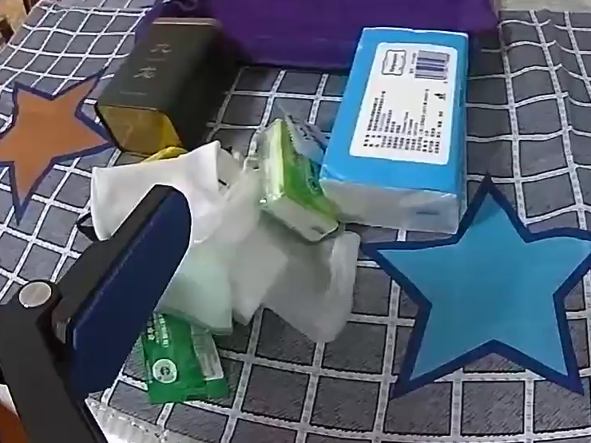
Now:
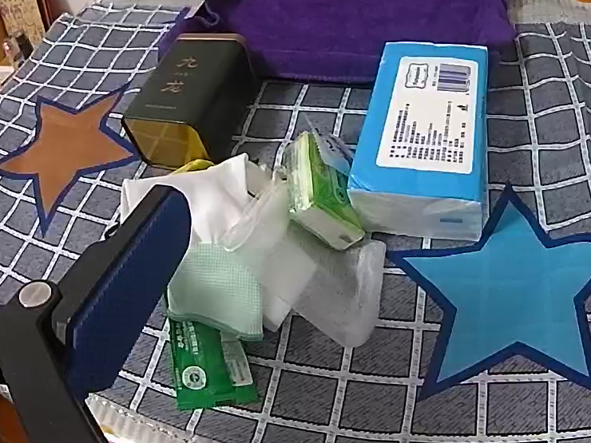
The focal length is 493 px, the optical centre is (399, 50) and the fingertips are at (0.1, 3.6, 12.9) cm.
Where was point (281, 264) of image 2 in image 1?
[252, 256]
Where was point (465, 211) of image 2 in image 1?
[441, 203]
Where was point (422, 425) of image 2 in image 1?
[395, 424]
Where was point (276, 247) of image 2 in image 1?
[247, 239]
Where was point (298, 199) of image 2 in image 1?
[269, 189]
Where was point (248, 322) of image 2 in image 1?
[218, 315]
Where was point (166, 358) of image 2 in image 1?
[137, 351]
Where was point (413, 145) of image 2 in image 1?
[388, 134]
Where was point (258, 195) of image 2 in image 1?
[229, 184]
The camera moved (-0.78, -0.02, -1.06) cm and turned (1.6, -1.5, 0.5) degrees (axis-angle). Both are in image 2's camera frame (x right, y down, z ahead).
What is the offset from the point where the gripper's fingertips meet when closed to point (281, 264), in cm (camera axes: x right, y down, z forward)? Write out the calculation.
In image 1: (252, 256)
Lens distortion: too large to triangulate
Depth ≈ 27.3 cm
Right of the camera ≈ -7.1 cm
Down from the camera ≈ 13.0 cm
From the fingertips = (right, down, depth) − fingertips = (-7.1, 13.0, 27.3) − (0.1, 3.6, 12.9) = (-7.2, 9.4, 14.4) cm
Between the fingers? no
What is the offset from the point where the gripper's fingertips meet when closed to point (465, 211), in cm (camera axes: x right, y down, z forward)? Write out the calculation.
In image 1: (441, 203)
Lens distortion: small
With the camera's turn undone = (441, 203) rotated by (-1.6, 1.5, -0.5) degrees = (456, 218)
Disparity in x = 456 − 465 = -9 px, too small to triangulate
Depth ≈ 30.8 cm
Right of the camera ≈ 4.3 cm
Down from the camera ≈ 10.5 cm
From the fingertips = (right, down, depth) − fingertips = (4.3, 10.5, 30.8) − (0.1, 3.6, 12.9) = (4.2, 6.9, 17.9) cm
Between the fingers? no
